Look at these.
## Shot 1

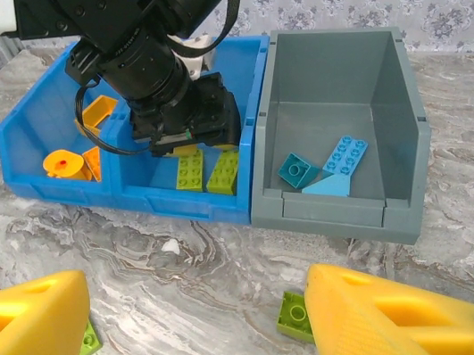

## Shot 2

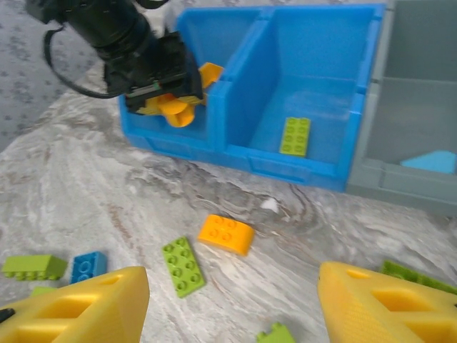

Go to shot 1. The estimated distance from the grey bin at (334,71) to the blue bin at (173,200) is 28.5 cm.
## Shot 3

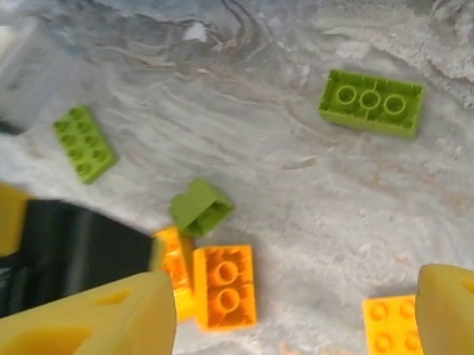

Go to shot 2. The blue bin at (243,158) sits 32.9 cm from the camera.
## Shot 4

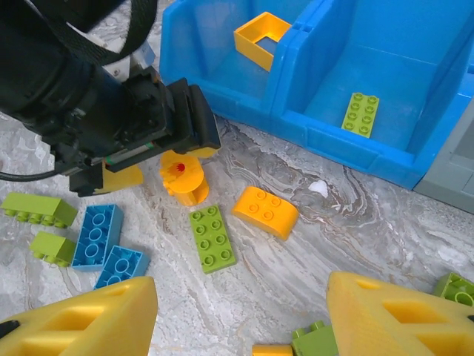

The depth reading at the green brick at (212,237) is 28.2 cm.
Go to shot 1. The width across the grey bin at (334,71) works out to 15.1 cm.
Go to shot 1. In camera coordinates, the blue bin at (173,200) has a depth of 37.2 cm.
